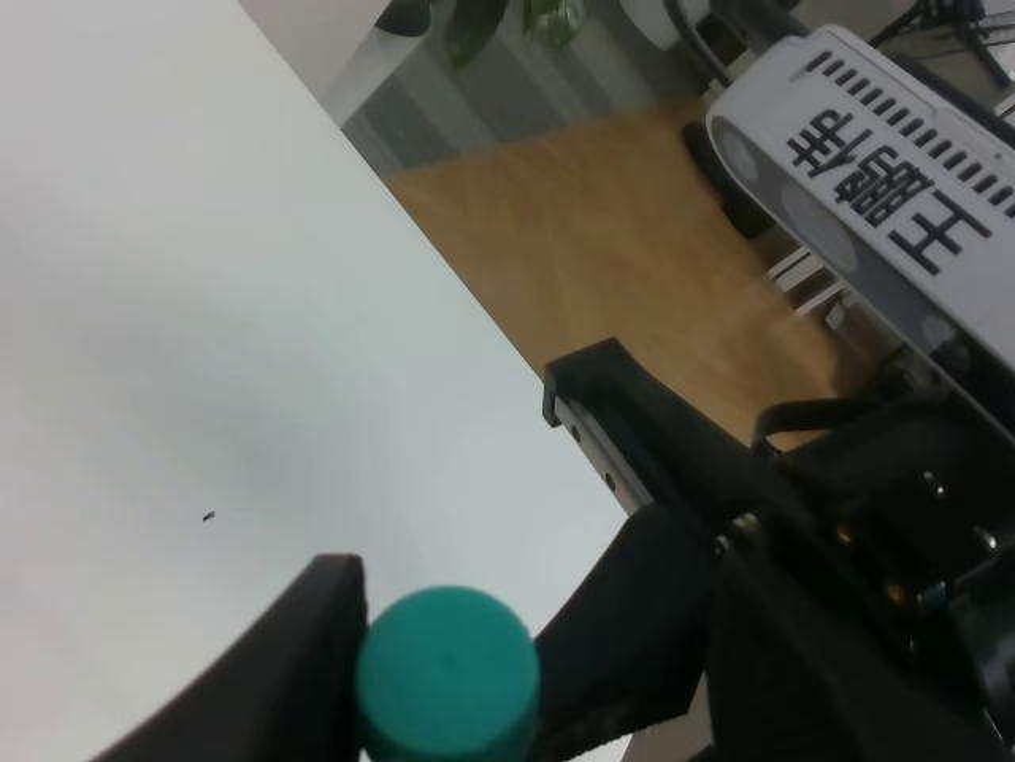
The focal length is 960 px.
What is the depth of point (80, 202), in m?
0.477
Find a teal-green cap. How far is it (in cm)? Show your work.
Pixel: (449, 662)
Edge pixels: (356, 674), (538, 674)
Apparent span = 538 - 356 = 182 px
Real span ~ 1.9 cm
Distance = focal length * real span / apparent span = 960 * 1.9 / 182 = 10.0 cm
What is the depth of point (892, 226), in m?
0.141
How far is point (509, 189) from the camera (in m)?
2.467
